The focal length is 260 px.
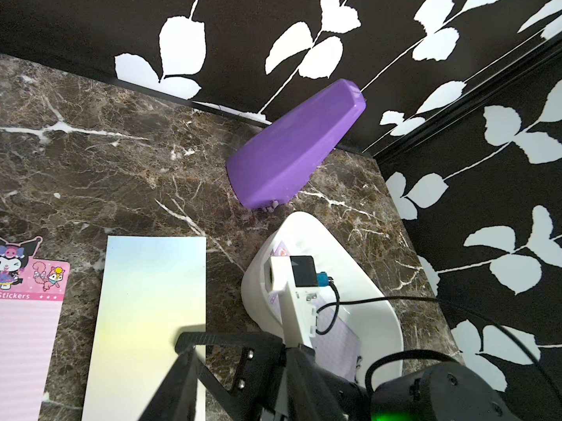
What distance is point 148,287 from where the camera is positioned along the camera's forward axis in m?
0.219

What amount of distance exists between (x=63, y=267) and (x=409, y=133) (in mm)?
847

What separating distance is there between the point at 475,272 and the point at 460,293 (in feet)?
0.195

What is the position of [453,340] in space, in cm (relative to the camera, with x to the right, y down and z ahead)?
(37.8, 27.3, 66.6)

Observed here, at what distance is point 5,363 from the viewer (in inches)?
6.88

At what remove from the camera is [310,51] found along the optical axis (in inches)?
18.13

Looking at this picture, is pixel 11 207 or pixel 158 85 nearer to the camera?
pixel 11 207

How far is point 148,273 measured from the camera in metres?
0.224

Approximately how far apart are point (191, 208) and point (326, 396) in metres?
0.310

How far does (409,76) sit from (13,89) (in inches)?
26.35

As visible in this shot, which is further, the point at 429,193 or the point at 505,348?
the point at 429,193

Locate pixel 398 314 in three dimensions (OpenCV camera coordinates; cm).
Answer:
(22.4, 19.2, 56.7)

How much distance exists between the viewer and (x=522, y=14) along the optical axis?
1.797 ft

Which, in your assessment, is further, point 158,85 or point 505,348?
point 505,348

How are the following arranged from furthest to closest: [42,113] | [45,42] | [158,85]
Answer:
[158,85] > [45,42] > [42,113]

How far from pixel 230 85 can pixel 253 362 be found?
423mm

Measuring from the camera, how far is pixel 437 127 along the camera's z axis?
774mm

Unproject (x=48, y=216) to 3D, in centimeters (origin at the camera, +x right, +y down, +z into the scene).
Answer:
(-23.5, 0.5, 23.1)

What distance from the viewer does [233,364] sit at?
300mm

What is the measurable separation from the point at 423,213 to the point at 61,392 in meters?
0.841

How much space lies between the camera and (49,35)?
29.6cm

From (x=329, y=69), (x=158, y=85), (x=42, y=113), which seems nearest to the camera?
(x=42, y=113)

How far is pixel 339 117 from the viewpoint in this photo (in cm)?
32.3
